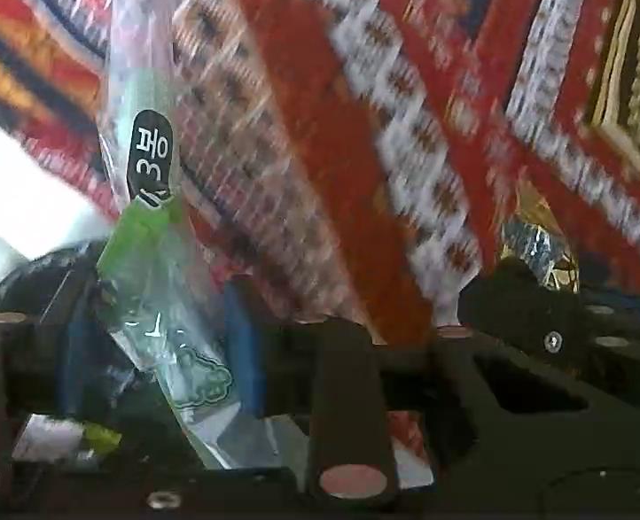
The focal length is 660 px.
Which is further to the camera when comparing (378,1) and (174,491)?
(378,1)

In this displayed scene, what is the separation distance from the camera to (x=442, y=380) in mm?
94

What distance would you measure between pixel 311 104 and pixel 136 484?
0.686 feet

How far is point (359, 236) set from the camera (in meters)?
0.284

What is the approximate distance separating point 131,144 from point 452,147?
0.157 metres

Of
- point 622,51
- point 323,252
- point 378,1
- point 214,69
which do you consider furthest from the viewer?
point 622,51

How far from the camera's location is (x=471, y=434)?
7.8 cm

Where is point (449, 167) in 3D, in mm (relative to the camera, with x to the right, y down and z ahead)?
(55, -36, 271)

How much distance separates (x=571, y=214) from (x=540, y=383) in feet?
0.728

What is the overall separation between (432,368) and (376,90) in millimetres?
189

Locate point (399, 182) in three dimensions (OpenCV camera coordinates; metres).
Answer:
(0.032, -0.030, 0.262)

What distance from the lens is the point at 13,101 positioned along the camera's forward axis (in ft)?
1.061

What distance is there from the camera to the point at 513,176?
0.284m

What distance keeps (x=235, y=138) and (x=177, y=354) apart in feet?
0.487

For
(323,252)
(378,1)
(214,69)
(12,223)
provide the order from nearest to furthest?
(214,69), (378,1), (323,252), (12,223)

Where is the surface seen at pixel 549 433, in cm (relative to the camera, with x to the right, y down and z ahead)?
(2.8, 2.1, 7.5)

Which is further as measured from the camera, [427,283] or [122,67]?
[427,283]

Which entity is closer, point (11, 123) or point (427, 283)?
point (427, 283)

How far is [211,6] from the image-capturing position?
0.248m

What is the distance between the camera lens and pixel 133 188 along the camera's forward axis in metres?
0.154

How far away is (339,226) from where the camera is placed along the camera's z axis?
0.287 meters

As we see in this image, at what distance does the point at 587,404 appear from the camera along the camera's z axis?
0.082m
